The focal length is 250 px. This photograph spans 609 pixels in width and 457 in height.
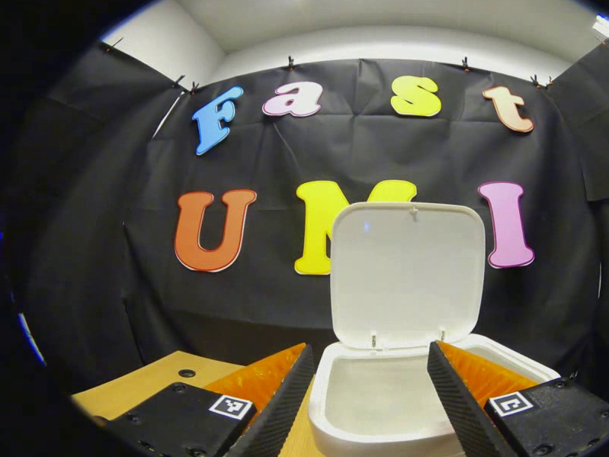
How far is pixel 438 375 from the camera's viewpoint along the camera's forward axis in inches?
3.91

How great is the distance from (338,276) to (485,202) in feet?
1.89

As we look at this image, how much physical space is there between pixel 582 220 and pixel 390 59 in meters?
1.02

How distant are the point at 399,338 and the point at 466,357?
0.16 m

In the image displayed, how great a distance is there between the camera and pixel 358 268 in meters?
0.26

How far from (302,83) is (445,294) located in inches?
36.77

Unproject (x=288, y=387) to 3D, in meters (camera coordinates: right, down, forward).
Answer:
(-0.014, 0.084, 0.094)

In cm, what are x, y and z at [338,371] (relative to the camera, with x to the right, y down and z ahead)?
(2.6, 17.9, 22.6)

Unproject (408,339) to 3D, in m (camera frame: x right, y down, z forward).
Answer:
(0.113, 0.147, 0.237)

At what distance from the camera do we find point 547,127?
0.48 m

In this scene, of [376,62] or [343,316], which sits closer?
[343,316]

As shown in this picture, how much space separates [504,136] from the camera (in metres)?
0.57

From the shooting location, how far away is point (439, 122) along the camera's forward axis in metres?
0.65

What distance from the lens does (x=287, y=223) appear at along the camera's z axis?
680 mm

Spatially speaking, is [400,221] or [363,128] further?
[363,128]

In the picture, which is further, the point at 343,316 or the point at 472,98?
the point at 472,98

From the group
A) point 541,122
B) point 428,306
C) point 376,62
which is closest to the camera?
point 428,306

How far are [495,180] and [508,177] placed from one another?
58mm

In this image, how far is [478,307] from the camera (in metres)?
0.22

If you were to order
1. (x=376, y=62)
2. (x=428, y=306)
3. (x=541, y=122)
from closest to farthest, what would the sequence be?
(x=428, y=306) → (x=541, y=122) → (x=376, y=62)

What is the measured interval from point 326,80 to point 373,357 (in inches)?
38.37

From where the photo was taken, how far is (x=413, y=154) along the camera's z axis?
2.137ft

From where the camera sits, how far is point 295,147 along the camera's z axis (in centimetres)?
72.8
